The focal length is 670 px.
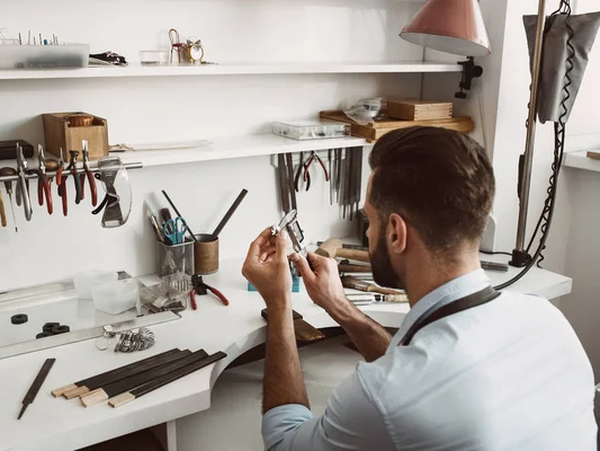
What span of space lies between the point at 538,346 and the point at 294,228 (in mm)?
918

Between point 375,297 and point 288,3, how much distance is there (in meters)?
1.08

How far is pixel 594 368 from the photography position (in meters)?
2.95

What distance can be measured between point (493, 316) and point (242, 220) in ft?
4.78

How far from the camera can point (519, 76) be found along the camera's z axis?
2530 mm

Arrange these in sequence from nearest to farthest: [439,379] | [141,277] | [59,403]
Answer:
1. [439,379]
2. [59,403]
3. [141,277]

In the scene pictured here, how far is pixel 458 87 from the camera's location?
8.71 feet

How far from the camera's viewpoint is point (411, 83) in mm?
2786

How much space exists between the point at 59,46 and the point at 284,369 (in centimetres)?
104

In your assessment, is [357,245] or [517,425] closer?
[517,425]

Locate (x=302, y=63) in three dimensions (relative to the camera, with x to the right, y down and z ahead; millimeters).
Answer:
(8, -565, 2342)

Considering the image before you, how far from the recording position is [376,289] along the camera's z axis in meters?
2.17

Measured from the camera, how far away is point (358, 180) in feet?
8.87

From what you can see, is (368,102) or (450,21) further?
(368,102)

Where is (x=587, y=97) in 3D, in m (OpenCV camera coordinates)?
(1.20, -0.53, 2.81)

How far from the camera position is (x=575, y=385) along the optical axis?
117 cm

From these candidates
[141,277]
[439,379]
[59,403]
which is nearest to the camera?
[439,379]

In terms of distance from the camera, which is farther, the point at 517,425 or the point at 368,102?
the point at 368,102

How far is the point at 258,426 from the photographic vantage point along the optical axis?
1.78m

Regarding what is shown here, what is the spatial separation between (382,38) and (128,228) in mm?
1225

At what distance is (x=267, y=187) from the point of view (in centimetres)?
251

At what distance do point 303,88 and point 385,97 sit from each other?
388 millimetres

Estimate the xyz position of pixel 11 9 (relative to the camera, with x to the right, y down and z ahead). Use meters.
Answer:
(-0.82, -0.62, 1.90)
